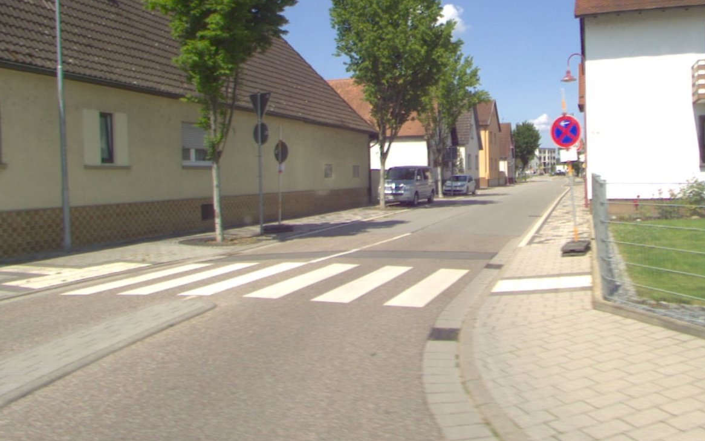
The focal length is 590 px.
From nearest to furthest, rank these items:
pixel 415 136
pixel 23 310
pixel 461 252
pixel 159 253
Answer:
pixel 23 310 → pixel 461 252 → pixel 159 253 → pixel 415 136

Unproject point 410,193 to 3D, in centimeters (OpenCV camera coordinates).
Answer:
(280, -126, 2838)

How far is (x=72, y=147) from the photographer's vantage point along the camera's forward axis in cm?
1444

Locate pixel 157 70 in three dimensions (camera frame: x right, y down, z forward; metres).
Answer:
(-5.42, -4.07, 17.37)

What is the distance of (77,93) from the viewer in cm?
1449

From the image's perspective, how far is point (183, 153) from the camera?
1824 centimetres

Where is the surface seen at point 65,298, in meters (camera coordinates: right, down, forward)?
(-3.89, 1.01, 8.85)

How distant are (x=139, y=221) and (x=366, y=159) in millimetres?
16534

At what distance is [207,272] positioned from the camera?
1057cm

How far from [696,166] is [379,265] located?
12027 millimetres

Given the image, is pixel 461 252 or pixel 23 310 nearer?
pixel 23 310

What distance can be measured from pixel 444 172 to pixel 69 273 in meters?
38.3

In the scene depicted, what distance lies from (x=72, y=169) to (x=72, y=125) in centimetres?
97

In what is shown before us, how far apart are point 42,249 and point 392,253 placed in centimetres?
756

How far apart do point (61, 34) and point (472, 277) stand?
33.4 ft

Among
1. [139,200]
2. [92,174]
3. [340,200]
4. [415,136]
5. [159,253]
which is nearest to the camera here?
[159,253]

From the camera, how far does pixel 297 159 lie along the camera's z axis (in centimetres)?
2436

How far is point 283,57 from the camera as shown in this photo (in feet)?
90.3

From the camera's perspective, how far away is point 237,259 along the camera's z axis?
12.3 metres

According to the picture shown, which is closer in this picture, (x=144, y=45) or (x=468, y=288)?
(x=468, y=288)

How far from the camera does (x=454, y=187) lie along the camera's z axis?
4108 cm

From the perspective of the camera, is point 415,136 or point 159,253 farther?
point 415,136

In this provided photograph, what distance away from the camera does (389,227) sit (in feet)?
59.4
